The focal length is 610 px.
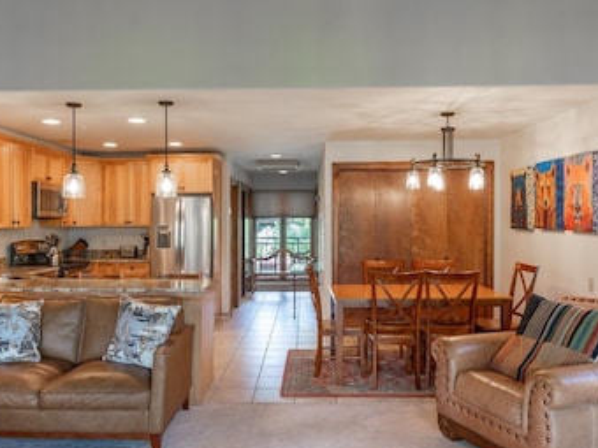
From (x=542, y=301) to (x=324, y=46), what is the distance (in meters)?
2.13

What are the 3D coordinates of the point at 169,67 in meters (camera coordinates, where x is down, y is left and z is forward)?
(-1.05, 0.87, 4.02)

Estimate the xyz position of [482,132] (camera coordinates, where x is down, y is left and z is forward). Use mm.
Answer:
(-936, -1835, 6459)

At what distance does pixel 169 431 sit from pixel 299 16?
2836 millimetres

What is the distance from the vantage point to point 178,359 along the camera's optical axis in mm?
3864

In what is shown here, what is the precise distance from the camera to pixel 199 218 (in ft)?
24.8

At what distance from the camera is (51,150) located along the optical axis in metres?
6.71

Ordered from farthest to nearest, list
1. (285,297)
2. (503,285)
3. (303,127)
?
(285,297), (503,285), (303,127)

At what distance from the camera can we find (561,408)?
3218 mm

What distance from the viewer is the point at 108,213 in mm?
7842

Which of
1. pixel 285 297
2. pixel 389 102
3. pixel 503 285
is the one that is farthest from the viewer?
pixel 285 297

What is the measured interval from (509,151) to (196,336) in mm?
4099

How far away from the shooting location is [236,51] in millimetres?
4050

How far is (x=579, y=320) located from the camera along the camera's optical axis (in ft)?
12.1

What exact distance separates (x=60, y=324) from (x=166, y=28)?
2.10 meters

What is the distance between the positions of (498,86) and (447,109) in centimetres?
85

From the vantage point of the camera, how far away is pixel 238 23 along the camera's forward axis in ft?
13.2

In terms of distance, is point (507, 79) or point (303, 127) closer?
point (507, 79)

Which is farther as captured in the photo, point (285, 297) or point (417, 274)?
point (285, 297)

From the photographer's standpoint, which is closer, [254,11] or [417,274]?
[254,11]

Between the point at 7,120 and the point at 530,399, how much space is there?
15.0ft

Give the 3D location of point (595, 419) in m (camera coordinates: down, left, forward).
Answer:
(0.97, -1.46, 3.31)

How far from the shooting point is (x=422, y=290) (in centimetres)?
507
